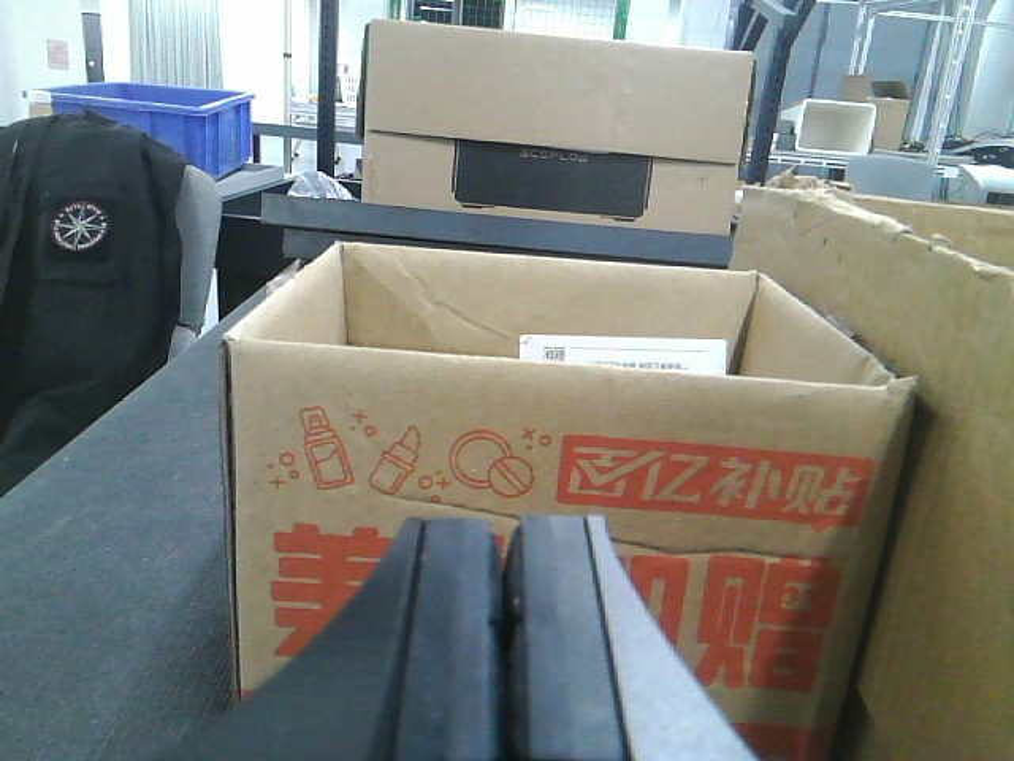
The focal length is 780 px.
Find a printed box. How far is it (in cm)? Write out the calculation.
Position in the image: (555, 478)
Edge pixels: (228, 450), (884, 531)
Span in the image = √((884 - 228)² + (531 - 450)²) = 661 px
Physical span ≈ 19.9 cm
Distance = focal length × physical span / span in the image = 780 × 19.9 / 661 = 23.5 cm
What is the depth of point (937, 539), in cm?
22.0
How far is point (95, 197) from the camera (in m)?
1.092
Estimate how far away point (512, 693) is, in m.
0.074
